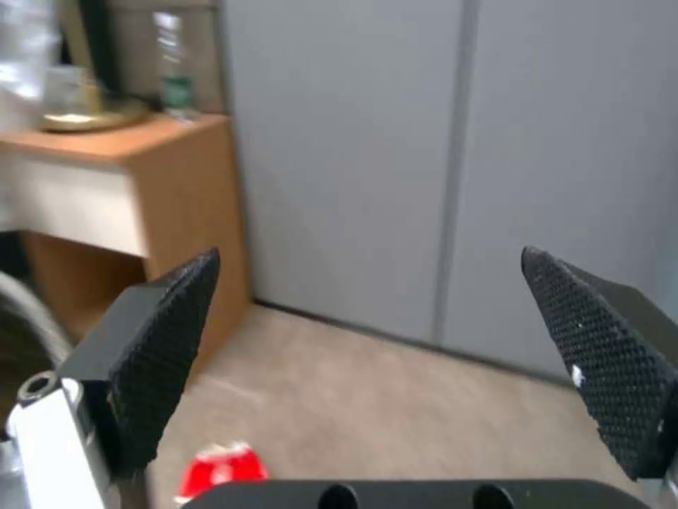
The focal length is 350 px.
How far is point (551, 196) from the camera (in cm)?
69.9
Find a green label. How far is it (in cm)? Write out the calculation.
Location: (177, 90)
Opposite edges: (162, 92), (192, 92)
Apparent size = 192 - 162 = 30 px
Real size: about 6.4 cm
Depth = focal length * real size / apparent size = 350 * 6.4 / 30 = 74.7 cm
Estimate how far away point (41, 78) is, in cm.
80.7
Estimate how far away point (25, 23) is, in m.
0.78
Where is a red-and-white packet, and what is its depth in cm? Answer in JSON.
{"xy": [215, 465], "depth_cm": 61.4}
